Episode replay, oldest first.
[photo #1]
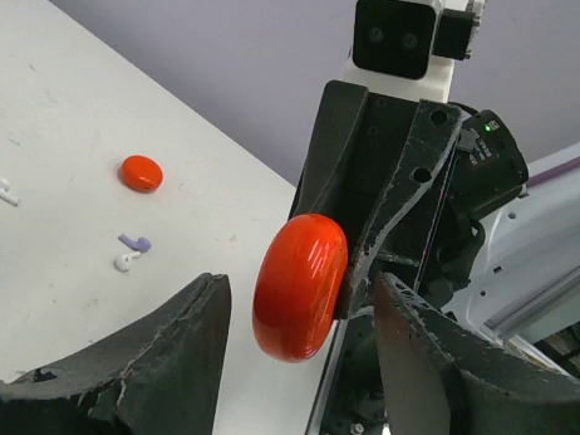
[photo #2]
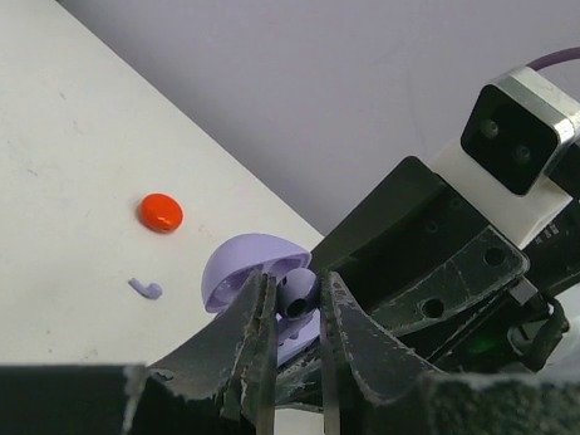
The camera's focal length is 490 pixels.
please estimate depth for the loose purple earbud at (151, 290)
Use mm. 481 mm.
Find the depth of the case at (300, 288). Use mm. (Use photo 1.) 144 mm.
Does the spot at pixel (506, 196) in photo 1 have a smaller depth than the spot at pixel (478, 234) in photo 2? No.
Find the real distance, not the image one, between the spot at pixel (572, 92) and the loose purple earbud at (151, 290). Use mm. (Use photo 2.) 545 mm.
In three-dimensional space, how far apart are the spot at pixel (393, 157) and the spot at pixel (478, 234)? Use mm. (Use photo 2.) 522 mm.
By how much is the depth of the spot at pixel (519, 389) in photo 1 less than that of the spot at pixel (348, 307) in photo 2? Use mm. 47 mm.
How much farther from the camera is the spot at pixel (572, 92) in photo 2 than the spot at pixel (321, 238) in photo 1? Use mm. 446 mm.
